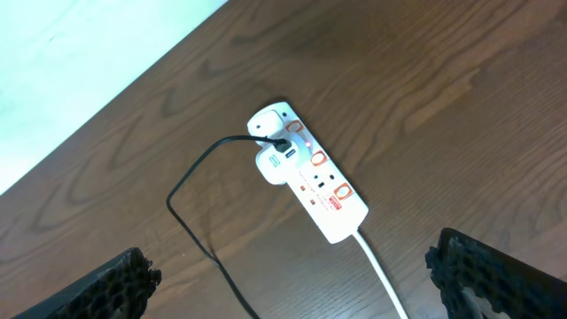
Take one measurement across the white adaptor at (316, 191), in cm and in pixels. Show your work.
Physical size ≈ 20.6 cm
Edges: (256, 113), (349, 235)
Size in pixels = sqrt((349 - 256)^2 + (235 - 113)^2) = 153 px
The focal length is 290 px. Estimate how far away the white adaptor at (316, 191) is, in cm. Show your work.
Distance from the camera = focal length * physical size / size in pixels = 290 * 20.6 / 153 = 39.0 cm
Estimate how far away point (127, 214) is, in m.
0.473
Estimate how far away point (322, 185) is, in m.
0.375
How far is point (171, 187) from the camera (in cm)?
45.9
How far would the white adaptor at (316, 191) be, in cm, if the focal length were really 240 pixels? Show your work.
Distance from the camera = focal length * physical size / size in pixels = 240 * 20.6 / 153 = 32.3 cm
